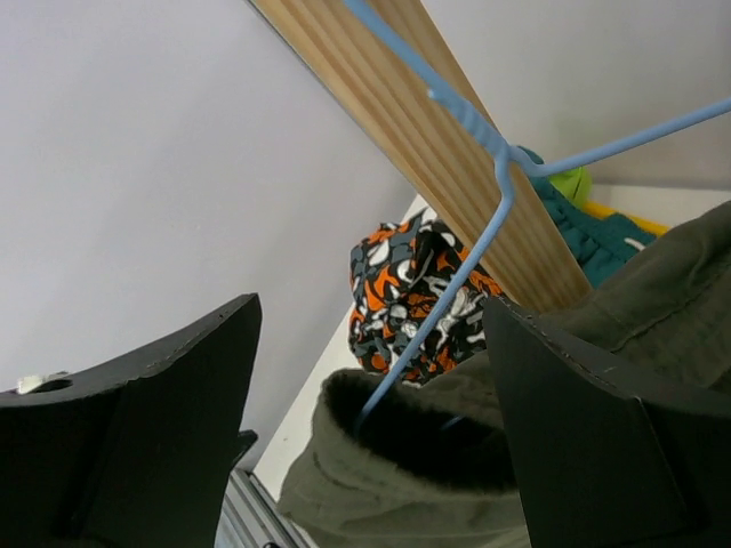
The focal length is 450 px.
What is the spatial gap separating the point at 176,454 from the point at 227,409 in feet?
0.09

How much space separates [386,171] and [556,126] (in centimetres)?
46.0

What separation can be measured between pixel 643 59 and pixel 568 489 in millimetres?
490

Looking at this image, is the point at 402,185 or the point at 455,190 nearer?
the point at 455,190

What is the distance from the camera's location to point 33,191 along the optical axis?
60.7 centimetres

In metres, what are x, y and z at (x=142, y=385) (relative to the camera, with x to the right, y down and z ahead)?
(-0.040, 0.020, 0.080)

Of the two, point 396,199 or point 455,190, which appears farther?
point 396,199

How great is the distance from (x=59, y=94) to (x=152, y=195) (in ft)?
0.58

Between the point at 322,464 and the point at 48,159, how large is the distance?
640 mm

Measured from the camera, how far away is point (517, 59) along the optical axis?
509 millimetres

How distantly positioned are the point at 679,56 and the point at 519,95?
0.18 meters

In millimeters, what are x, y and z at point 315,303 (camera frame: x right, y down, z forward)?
(-97, 55, 917)

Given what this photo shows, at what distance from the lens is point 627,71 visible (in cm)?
44.8

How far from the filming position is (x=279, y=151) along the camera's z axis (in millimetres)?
821

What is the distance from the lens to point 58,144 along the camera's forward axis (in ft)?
2.02

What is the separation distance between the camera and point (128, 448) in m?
0.08

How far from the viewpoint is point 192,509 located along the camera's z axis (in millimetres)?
101

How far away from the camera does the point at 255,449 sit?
0.87 metres

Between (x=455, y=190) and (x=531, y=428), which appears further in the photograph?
(x=455, y=190)

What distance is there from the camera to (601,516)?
77 millimetres

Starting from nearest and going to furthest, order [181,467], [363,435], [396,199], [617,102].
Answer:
[181,467]
[363,435]
[617,102]
[396,199]

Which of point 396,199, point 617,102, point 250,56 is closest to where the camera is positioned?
point 617,102

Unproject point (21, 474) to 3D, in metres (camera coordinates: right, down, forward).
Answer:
(-0.042, 0.024, 0.054)
